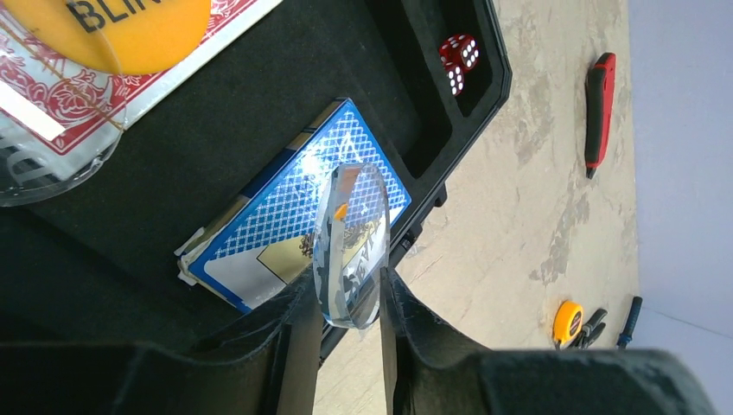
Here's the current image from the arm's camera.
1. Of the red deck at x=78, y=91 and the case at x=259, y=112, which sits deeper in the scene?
The case
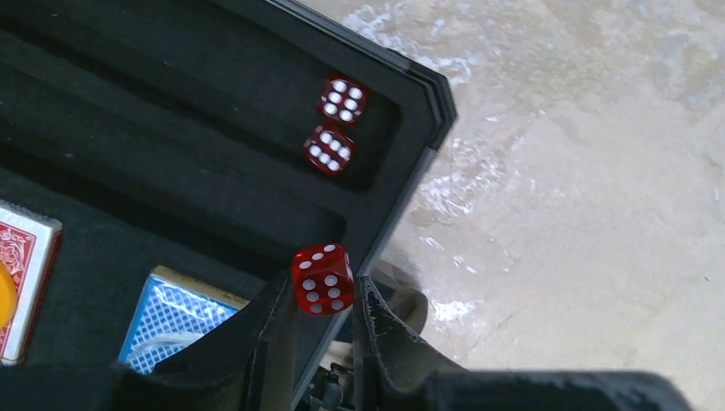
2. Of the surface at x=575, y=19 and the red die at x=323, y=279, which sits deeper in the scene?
The surface at x=575, y=19
